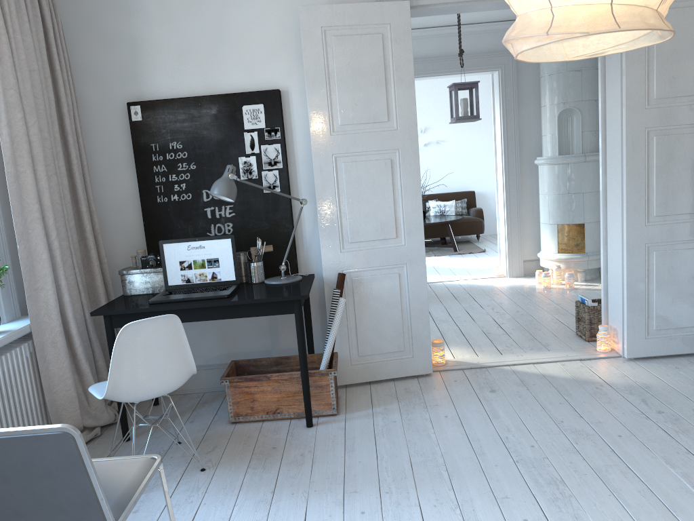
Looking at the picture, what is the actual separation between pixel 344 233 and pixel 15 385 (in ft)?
6.47

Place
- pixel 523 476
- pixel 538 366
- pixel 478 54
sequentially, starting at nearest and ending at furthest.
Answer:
pixel 523 476 → pixel 538 366 → pixel 478 54

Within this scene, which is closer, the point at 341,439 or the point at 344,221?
the point at 341,439

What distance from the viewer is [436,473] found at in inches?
107

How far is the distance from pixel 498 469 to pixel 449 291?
3872 millimetres

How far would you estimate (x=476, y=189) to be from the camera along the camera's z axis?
10.8 meters

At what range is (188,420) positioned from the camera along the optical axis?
3.59 m

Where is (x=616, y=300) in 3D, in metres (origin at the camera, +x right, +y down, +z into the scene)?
(1.82, 0.19, 4.05)

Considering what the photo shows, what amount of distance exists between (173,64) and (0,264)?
156 centimetres

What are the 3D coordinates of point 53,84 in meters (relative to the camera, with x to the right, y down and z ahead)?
(-1.69, -1.08, 3.47)

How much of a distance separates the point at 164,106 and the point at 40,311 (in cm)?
143

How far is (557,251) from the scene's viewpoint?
6.44 metres

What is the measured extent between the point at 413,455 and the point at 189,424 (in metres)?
1.39

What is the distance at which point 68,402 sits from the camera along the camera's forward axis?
328 centimetres

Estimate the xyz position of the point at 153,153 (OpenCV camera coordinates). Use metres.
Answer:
(-1.21, -0.74, 3.75)

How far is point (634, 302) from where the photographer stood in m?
3.88

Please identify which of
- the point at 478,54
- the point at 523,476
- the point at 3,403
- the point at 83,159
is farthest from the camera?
the point at 478,54

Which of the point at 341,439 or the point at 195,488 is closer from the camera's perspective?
the point at 195,488

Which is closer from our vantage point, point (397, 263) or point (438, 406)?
point (438, 406)

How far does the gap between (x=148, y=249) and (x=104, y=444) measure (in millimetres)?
1219

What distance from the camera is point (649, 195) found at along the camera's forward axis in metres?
3.77

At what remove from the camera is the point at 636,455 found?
274 cm

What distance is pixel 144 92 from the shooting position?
12.3 ft
